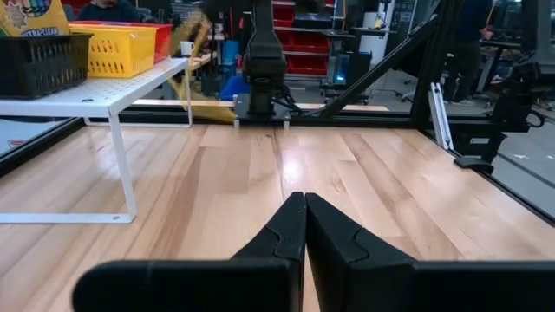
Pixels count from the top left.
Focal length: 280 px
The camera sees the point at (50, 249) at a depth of 27.7 cm.
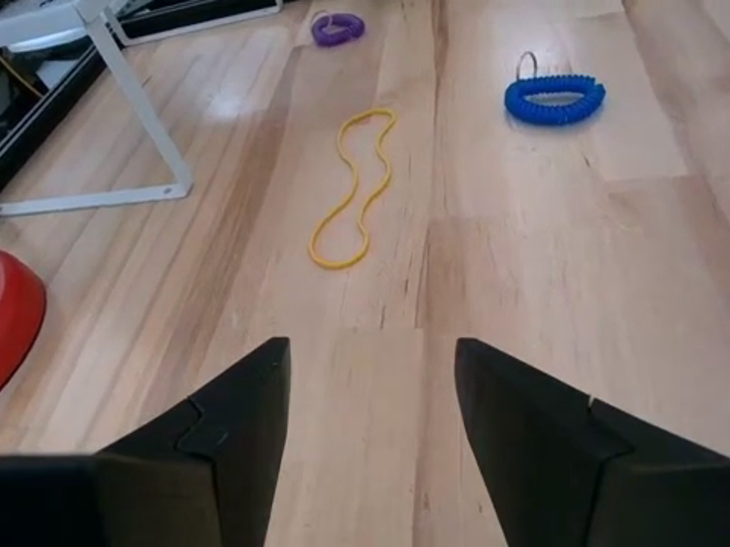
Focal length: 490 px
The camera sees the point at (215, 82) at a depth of 46.4 cm.
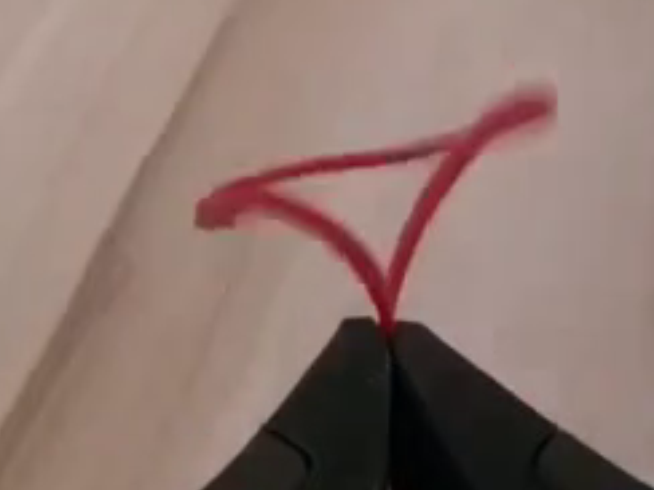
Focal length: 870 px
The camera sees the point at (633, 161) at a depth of 22.1 cm.
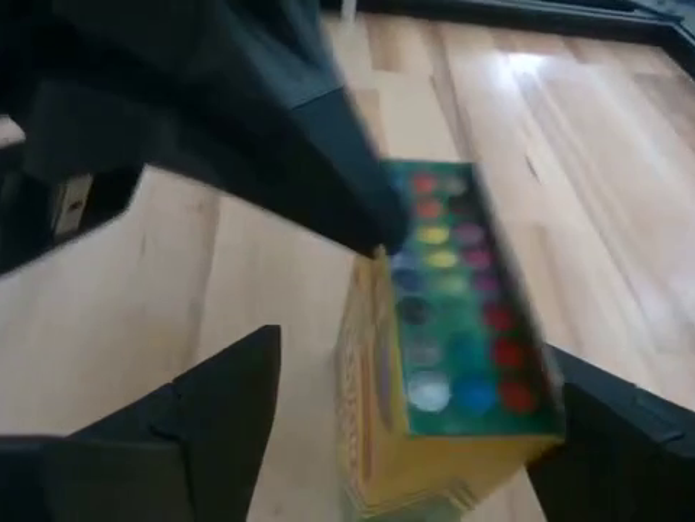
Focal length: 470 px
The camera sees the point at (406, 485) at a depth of 9.2 cm.
